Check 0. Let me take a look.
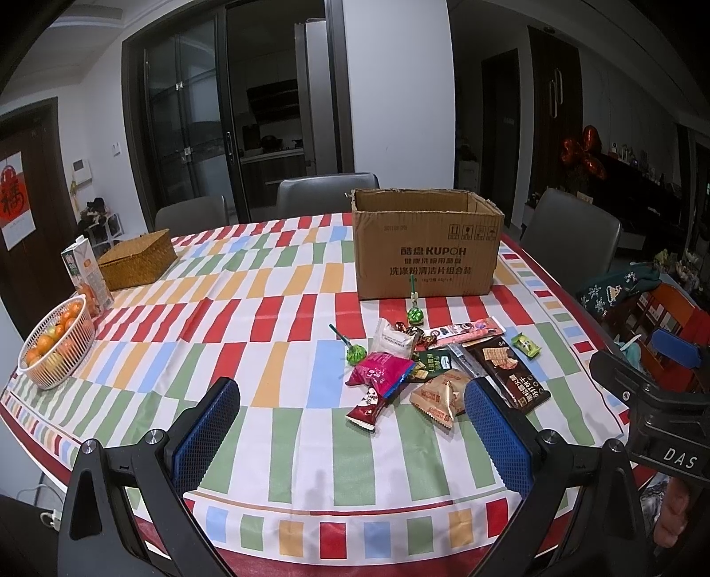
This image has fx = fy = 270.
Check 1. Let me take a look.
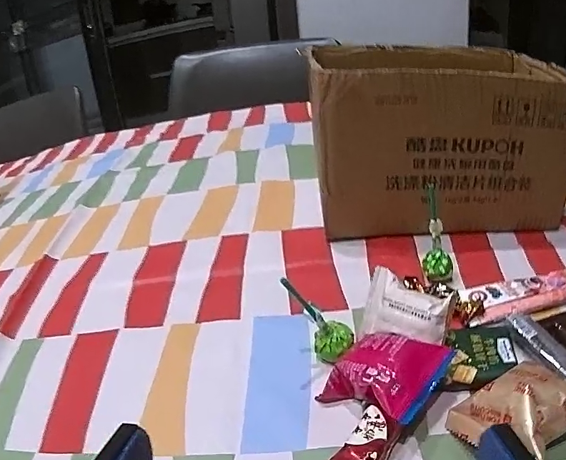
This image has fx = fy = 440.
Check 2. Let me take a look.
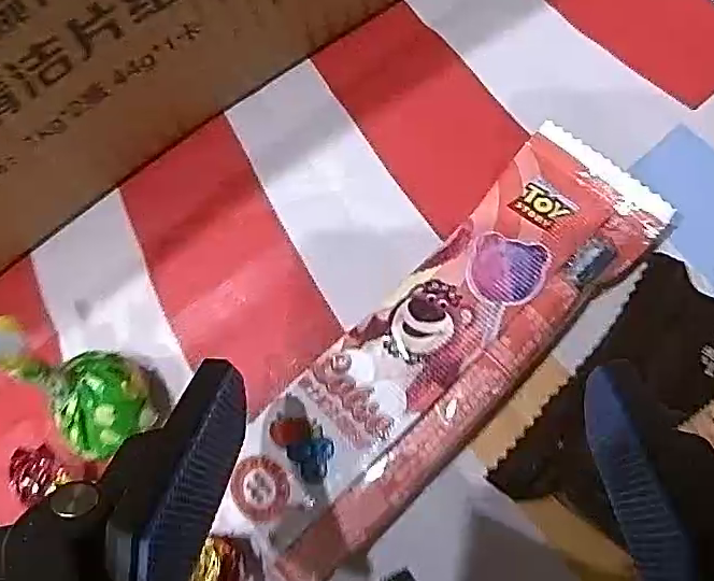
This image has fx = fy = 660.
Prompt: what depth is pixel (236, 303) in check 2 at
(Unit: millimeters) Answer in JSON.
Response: {"value_mm": 160}

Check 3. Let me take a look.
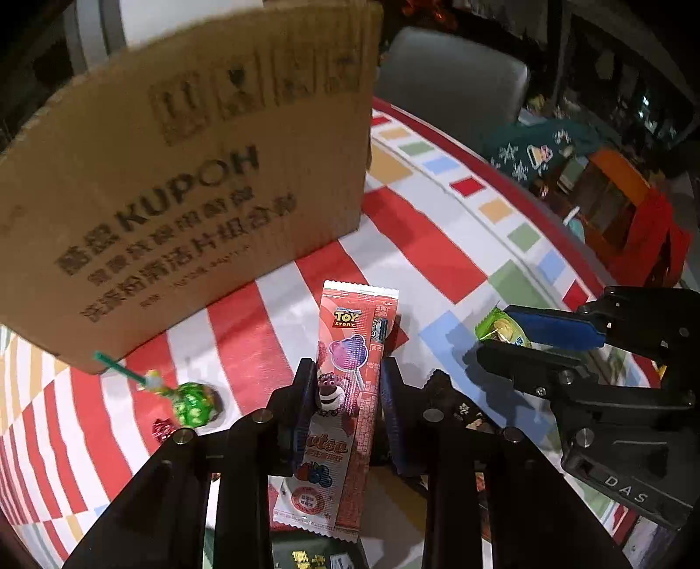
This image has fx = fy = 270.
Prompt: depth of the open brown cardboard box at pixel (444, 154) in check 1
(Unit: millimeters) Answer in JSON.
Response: {"value_mm": 331}

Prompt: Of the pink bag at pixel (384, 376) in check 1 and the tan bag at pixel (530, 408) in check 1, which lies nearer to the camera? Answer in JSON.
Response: {"value": "tan bag"}

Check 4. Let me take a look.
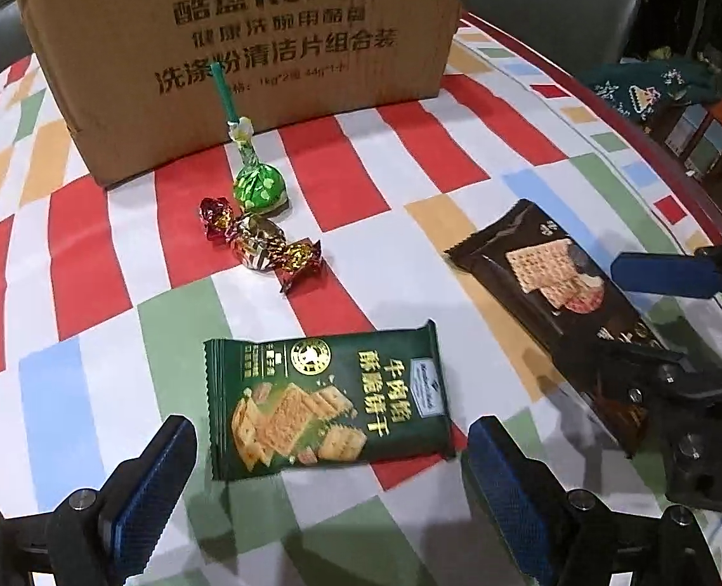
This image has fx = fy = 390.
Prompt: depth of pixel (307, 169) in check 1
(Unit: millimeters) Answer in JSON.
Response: {"value_mm": 520}

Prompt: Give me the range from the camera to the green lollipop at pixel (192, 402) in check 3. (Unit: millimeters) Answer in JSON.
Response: {"value_mm": 110}

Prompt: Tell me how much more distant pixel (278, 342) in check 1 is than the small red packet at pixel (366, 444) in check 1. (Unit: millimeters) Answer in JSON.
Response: {"value_mm": 93}

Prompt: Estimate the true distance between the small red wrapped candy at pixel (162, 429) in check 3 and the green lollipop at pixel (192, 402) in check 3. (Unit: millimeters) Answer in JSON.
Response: {"value_mm": 29}

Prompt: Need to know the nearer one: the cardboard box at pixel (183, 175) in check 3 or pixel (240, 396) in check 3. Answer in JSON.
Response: {"value": "cardboard box at pixel (183, 175) in check 3"}

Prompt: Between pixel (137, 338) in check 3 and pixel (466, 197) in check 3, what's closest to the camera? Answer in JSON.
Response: {"value": "pixel (137, 338) in check 3"}

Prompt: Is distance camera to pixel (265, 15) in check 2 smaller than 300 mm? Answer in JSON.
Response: {"value": true}

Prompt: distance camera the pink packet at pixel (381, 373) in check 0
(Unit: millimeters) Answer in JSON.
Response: {"value_mm": 282}

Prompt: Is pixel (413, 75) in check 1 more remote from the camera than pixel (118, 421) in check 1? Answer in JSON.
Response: {"value": true}

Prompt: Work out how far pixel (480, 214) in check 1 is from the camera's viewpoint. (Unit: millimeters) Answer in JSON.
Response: {"value_mm": 360}

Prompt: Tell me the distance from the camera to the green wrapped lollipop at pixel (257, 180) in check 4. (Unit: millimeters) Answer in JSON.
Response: {"value_mm": 164}

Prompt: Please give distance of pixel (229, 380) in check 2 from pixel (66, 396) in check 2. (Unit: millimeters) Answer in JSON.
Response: {"value_mm": 46}

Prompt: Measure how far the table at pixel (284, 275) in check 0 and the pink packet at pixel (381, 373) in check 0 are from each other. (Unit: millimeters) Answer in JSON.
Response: {"value_mm": 325}

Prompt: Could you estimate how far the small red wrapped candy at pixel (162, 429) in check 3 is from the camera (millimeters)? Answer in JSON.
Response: {"value_mm": 106}

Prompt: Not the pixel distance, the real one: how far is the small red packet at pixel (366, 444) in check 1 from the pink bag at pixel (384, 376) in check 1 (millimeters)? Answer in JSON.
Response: {"value_mm": 36}

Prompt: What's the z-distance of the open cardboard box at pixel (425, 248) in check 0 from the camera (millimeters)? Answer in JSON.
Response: {"value_mm": 383}

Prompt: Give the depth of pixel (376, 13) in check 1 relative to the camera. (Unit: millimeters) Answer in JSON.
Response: {"value_mm": 1352}

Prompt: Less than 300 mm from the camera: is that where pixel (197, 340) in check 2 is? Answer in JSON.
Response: {"value": true}

